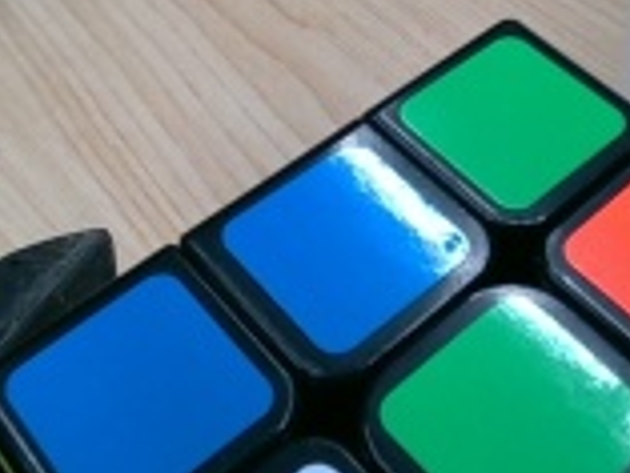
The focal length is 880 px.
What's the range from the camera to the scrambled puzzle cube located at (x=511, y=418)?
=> 6.5 cm
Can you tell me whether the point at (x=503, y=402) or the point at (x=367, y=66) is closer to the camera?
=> the point at (x=503, y=402)
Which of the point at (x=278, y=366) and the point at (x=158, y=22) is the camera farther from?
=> the point at (x=158, y=22)
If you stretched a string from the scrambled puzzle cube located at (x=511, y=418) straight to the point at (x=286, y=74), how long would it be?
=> 22.2 cm
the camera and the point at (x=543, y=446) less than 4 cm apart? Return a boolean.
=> false
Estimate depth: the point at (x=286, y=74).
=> 27.6 cm
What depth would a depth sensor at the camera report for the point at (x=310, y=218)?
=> 7.7 cm
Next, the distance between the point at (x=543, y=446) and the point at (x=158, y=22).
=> 26.0 cm
